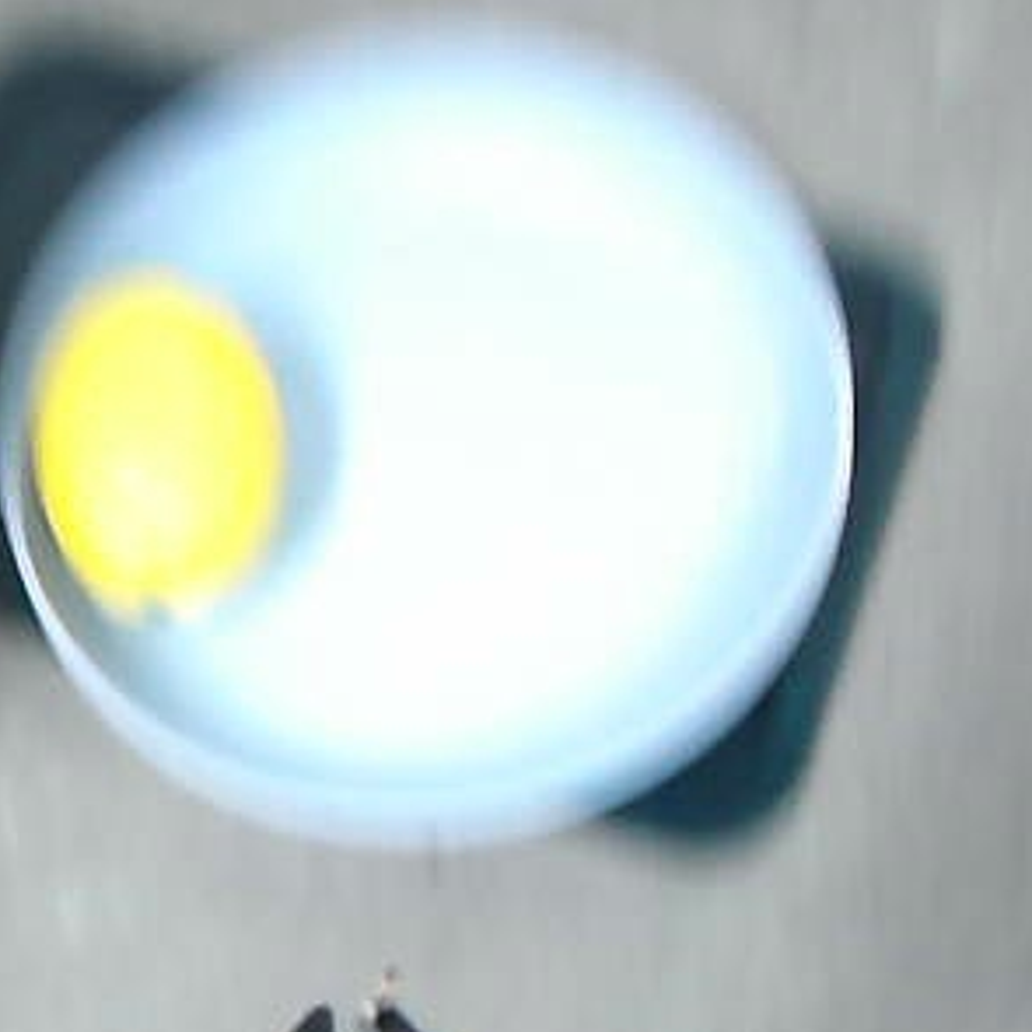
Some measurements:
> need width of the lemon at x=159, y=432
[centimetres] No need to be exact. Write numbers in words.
Five centimetres
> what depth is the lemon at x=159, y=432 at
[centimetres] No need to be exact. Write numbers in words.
Thirty-four centimetres
